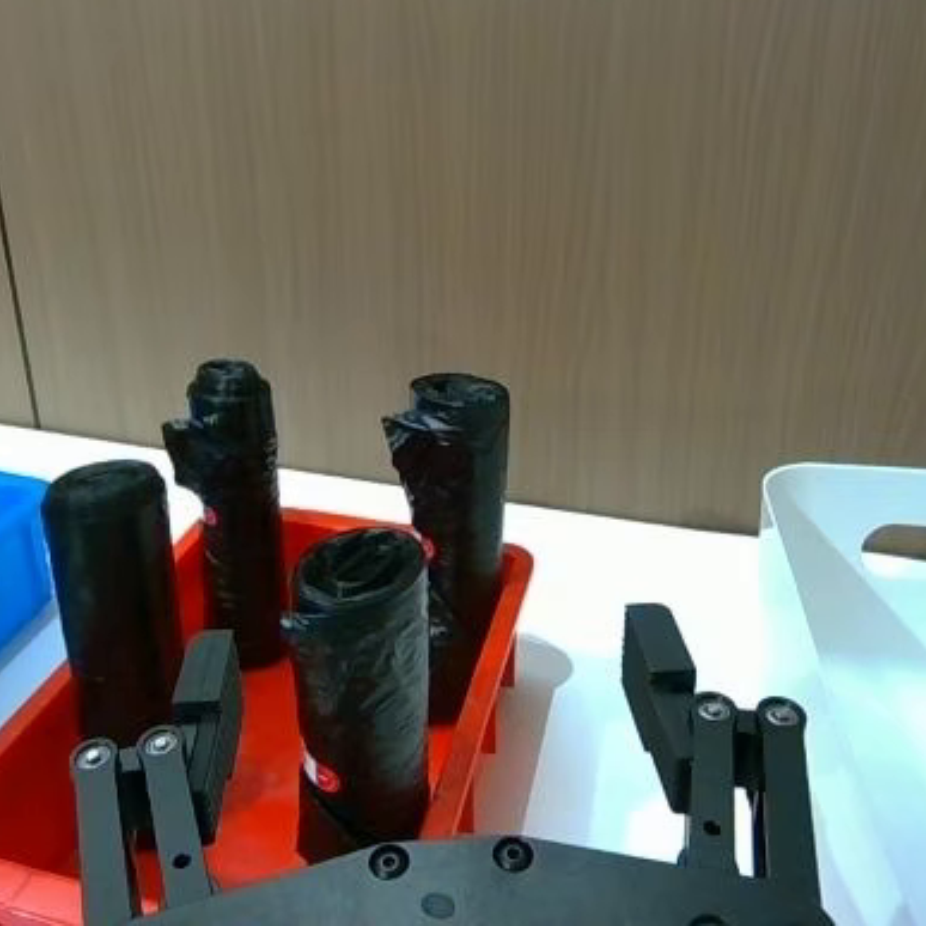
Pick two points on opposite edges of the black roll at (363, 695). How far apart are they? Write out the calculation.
Physical size ~ 4.2 cm
Edges: (297, 695), (427, 695)
Apparent size = 427 - 297 = 130 px
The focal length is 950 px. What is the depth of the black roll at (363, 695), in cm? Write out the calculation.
Depth = focal length * physical size / apparent size = 950 * 4.2 / 130 = 30.7 cm
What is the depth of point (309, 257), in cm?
63.8
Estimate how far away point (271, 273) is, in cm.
65.2
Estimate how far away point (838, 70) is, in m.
0.500
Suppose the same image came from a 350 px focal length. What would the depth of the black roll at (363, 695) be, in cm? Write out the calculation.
Depth = focal length * physical size / apparent size = 350 * 4.2 / 130 = 11.3 cm
